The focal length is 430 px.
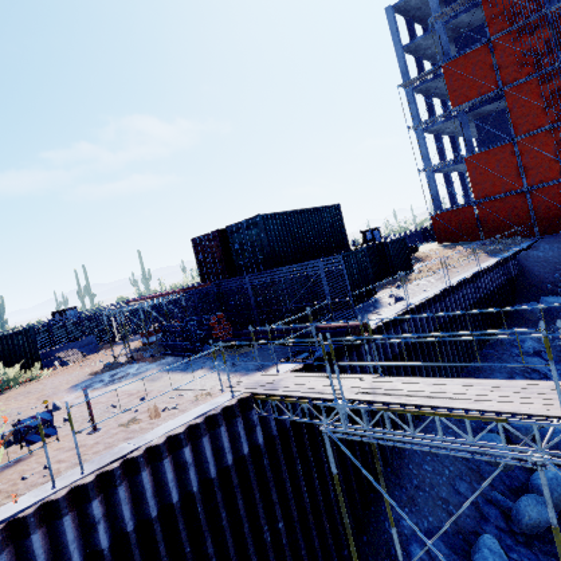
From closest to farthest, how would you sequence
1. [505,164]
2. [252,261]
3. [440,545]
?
[440,545]
[252,261]
[505,164]

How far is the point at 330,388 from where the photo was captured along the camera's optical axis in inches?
381

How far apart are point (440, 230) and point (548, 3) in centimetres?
1861

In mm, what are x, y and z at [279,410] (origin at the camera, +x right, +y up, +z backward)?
(-33, -3349, -11476)

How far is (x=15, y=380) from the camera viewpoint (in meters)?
20.7

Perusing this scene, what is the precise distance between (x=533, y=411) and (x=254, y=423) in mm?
6263

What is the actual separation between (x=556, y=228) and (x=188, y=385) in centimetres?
3154

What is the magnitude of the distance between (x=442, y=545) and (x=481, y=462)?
354cm

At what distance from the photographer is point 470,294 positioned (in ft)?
69.5

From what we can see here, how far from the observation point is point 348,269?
20781mm

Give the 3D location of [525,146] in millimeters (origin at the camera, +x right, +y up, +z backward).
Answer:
(18749, 10339, -32857)

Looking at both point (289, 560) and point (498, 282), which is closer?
point (289, 560)

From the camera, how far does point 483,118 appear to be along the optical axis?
39.8 m

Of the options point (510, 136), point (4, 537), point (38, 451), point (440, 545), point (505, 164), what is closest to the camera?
point (4, 537)

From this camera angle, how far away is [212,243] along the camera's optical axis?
21.6 meters

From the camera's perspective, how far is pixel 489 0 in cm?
3385

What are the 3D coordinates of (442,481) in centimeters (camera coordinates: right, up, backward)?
(518, -639, -1438)

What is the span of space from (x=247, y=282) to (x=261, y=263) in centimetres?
183

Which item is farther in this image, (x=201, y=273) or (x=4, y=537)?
(x=201, y=273)

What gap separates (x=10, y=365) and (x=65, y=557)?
1842 centimetres

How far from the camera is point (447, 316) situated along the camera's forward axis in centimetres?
1933

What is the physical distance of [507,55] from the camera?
32.2 m

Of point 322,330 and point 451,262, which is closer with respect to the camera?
point 322,330
